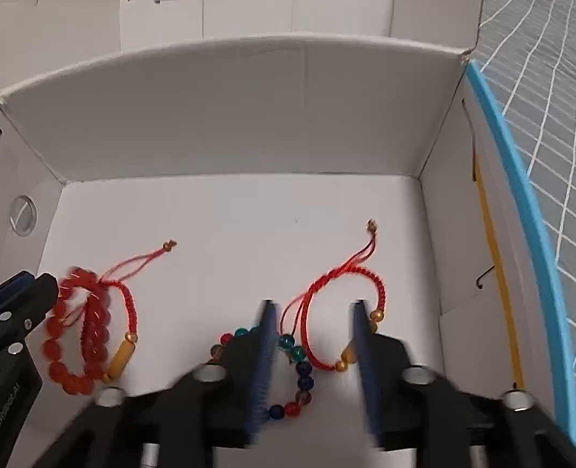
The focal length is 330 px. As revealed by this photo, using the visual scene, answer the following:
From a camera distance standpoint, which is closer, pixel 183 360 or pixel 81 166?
pixel 183 360

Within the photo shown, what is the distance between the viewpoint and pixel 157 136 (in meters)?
0.219

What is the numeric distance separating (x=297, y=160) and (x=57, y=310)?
0.719 feet

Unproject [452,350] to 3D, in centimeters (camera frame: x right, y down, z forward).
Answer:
(9.8, 7.1, 17.5)

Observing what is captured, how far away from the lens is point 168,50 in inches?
6.16

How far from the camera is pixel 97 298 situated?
20.9 centimetres

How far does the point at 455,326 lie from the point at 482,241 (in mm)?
60

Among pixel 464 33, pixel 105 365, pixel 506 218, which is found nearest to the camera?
pixel 506 218

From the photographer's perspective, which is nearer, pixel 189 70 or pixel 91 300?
pixel 189 70

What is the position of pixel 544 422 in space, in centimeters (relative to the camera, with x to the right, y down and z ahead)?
(5.4, 4.1, 4.7)

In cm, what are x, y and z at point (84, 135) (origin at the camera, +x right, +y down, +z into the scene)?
(-15.8, -7.4, 21.3)

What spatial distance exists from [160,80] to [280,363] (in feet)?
0.610

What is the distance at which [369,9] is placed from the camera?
31.7 cm

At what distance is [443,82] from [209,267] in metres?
0.192

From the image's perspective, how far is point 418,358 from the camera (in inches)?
7.43

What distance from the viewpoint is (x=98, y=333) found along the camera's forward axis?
19.8 centimetres

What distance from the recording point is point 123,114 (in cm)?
19.8

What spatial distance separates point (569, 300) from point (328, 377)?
0.201 metres

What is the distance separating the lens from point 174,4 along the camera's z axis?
1.047 ft

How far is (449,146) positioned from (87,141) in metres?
0.260

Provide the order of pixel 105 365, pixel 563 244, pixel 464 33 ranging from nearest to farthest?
pixel 464 33
pixel 105 365
pixel 563 244

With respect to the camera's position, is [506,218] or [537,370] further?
[506,218]

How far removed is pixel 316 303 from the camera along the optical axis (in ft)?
0.687
